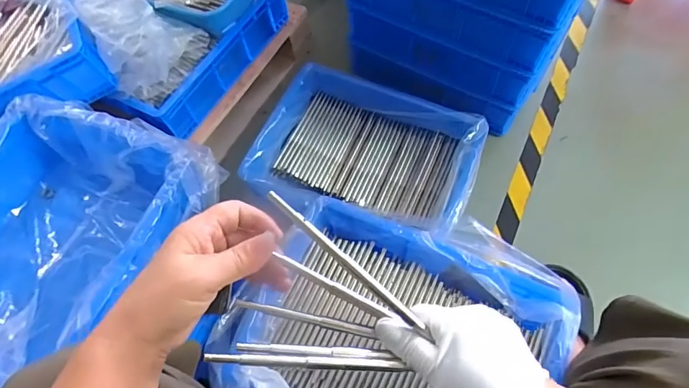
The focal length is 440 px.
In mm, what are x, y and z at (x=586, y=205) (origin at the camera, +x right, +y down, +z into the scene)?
(716, 33, 1297)

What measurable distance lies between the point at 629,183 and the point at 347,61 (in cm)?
83.8

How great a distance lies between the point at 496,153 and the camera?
3.229ft

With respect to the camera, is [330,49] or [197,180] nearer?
[197,180]

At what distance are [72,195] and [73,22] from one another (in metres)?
0.282

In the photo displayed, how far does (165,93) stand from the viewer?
2.679 ft

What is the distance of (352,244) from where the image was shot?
72.5 centimetres

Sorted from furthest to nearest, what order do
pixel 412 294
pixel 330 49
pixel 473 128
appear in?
pixel 330 49 > pixel 473 128 > pixel 412 294

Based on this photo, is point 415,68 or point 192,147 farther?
point 415,68

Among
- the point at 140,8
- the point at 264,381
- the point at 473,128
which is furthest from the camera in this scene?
the point at 473,128

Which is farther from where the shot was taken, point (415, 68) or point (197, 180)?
point (415, 68)

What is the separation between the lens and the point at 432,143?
0.935 meters

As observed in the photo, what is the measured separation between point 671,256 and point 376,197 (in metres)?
0.721

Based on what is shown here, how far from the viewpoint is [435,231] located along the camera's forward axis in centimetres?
77.0

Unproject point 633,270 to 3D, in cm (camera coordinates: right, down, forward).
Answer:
(73.2, 19.5, 111.1)

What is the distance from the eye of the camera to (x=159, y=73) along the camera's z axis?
0.790 m

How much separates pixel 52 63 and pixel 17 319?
39.0 centimetres

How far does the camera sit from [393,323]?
331 mm

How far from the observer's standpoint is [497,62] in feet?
2.745

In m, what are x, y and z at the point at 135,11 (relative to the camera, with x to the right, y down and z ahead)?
(-0.357, -0.311, 0.749)

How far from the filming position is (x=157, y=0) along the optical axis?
2.718 ft

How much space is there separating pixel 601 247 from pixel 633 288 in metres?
0.153

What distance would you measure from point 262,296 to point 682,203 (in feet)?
3.246
